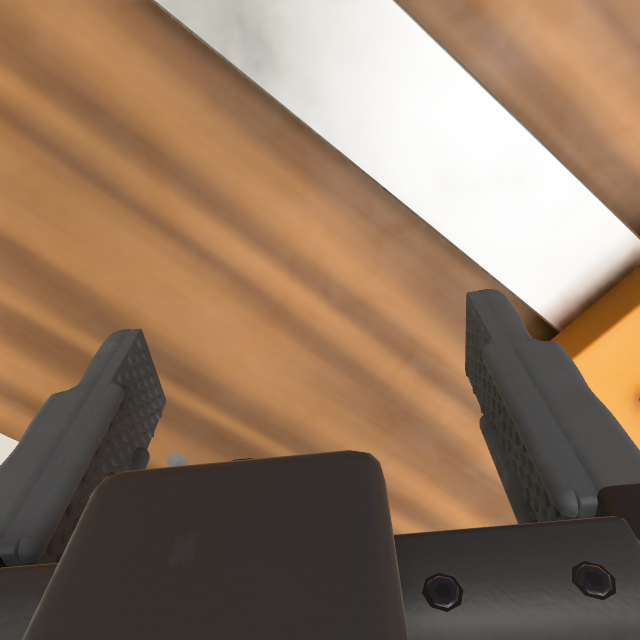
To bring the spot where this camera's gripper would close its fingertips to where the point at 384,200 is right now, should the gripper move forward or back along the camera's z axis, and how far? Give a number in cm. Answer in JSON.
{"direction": "forward", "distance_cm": 12.4}

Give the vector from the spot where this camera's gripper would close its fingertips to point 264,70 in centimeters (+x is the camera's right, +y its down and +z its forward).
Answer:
(-2.2, -12.3, 8.0)

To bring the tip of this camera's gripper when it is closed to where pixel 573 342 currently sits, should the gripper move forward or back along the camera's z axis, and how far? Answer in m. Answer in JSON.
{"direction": "forward", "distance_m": 0.136}

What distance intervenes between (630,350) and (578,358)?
1.08 inches

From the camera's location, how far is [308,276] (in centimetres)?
30.4

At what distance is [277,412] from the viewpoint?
35.5 centimetres

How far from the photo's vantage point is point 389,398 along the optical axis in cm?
34.9

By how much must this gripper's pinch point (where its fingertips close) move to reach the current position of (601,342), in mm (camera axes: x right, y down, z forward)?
(156, 3, 123)

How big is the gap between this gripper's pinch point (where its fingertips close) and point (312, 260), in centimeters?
14.8

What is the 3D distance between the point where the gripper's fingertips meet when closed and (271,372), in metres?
0.18

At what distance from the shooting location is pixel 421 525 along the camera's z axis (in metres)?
0.41

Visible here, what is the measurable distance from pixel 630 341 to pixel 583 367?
27 mm

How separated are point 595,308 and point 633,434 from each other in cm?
8.5

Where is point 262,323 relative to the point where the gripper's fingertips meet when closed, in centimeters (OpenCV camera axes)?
(-3.2, -0.7, 16.2)

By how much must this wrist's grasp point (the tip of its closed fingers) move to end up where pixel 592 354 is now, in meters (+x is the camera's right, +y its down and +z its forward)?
(0.153, 0.010, 0.127)

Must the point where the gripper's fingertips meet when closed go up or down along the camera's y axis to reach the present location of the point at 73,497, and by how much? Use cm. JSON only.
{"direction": "down", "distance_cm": 2.8}

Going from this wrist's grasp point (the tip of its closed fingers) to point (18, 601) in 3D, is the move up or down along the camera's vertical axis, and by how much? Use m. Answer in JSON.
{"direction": "down", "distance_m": 0.028}

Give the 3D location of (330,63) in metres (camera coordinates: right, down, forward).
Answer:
(0.005, -0.117, 0.237)

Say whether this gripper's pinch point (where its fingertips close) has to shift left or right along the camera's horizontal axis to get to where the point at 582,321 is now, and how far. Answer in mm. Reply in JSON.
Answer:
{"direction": "right", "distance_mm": 154}

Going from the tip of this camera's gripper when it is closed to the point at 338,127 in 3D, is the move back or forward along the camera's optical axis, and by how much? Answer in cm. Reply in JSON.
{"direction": "forward", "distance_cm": 9.3}
